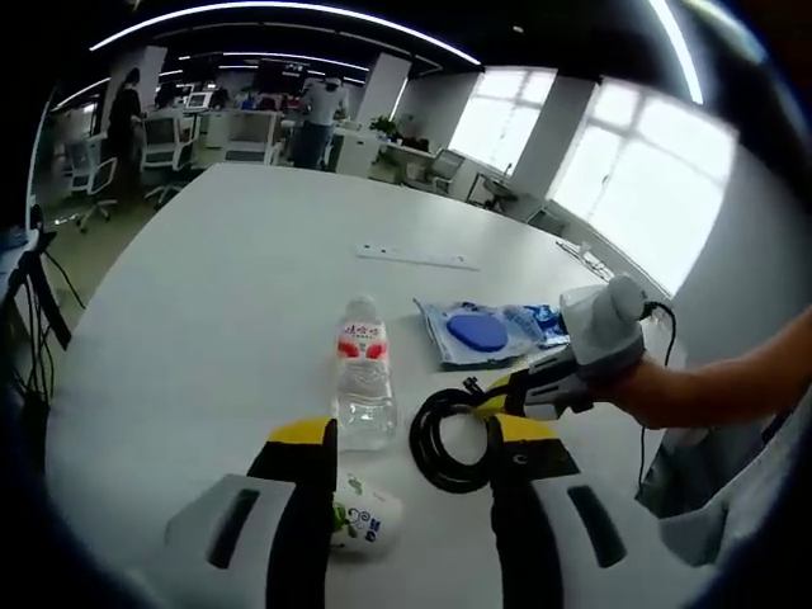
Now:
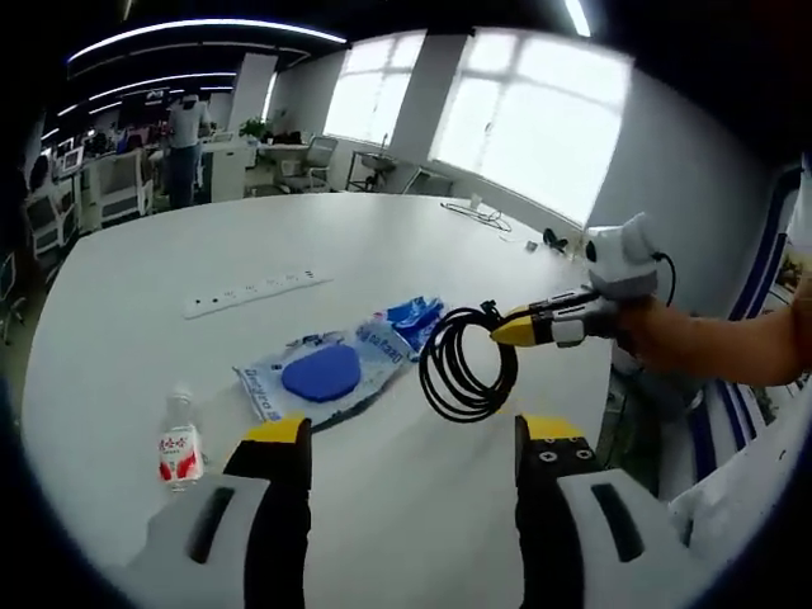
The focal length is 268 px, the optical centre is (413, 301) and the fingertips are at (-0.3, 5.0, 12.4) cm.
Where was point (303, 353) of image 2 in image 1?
[463, 312]
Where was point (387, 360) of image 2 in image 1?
[526, 338]
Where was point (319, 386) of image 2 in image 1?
[477, 338]
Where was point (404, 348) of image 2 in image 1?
[539, 333]
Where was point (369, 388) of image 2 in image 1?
[513, 352]
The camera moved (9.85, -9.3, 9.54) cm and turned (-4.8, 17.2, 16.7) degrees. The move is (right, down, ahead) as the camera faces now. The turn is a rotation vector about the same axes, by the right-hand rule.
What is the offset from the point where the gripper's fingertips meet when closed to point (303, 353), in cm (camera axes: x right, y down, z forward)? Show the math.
Same point in image 1: (463, 312)
Lens distortion: too large to triangulate
Estimated depth ≈ 33.3 cm
Right of the camera ≈ -14.8 cm
Down from the camera ≈ 6.9 cm
From the fingertips = (right, down, depth) - fingertips = (-14.8, 6.9, 33.3) - (-0.3, 5.0, 12.4) = (-14.5, 1.9, 20.9) cm
Is that point where the fingertips would close? no
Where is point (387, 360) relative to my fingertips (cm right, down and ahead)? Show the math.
Same point in image 1: (526, 338)
Lens distortion: small
Without the rotation = (526, 338) rotated by (4.8, -17.2, -16.7) degrees = (442, 293)
Parallax in y = 293 - 360 = -67 px
Pixels from centre = 293 - 301 = -8 px
Depth = (focal length * move down - pixels from centre * move ahead) / parallax = (268 * (-9.3) - (-8) * 9.54) / (-67) = (-2492.4 - (-76.32)) / (-67) = -2416.08 / (-67) = 36.1 cm
Right of the camera ≈ -3.6 cm
Down from the camera ≈ 8.2 cm
From the fingertips = (right, down, depth) - fingertips = (-3.6, 8.2, 36.1) - (-0.3, 5.0, 12.4) = (-3.3, 3.2, 23.7) cm
Is that point where the fingertips would close? no
